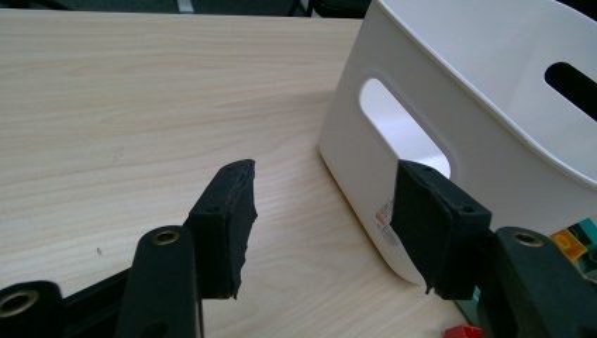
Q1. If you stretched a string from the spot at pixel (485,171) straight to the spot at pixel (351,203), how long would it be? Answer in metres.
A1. 0.120 meters

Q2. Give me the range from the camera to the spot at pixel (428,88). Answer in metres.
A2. 0.161 meters

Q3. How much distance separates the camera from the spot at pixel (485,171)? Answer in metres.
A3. 0.145 meters

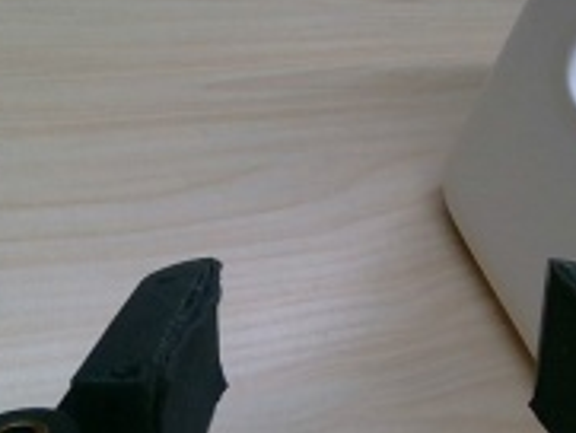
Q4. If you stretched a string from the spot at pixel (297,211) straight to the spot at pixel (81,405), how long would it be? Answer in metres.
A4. 0.197 meters

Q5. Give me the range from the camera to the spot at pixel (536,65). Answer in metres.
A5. 0.216 meters

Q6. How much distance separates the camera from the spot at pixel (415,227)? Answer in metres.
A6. 0.275 meters

